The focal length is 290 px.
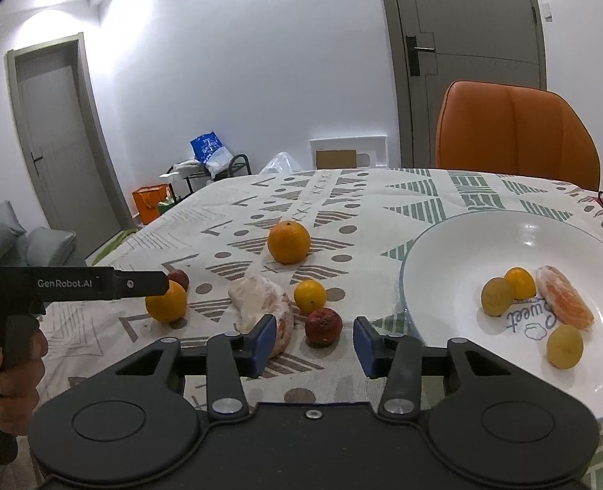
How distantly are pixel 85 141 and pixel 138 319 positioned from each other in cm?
268.9

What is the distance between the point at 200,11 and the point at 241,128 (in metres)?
0.935

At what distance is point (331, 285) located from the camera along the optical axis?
24.0 centimetres

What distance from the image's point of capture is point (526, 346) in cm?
14.2

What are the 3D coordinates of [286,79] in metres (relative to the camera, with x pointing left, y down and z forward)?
(0.099, -0.984, 1.551)

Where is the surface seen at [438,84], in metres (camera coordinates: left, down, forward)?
(-0.720, -0.864, 1.270)

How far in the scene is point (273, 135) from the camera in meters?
1.776

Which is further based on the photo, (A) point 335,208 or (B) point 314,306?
(A) point 335,208

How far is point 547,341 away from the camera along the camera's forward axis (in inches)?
5.42

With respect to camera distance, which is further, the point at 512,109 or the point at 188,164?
the point at 188,164

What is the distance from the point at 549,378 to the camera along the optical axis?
11.5 centimetres

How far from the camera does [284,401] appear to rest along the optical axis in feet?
0.516

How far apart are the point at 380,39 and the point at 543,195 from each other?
1406mm

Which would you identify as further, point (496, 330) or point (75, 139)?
point (75, 139)

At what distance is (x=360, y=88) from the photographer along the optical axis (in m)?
1.447

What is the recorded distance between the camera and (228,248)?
1.047ft

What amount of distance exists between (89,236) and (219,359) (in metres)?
2.796

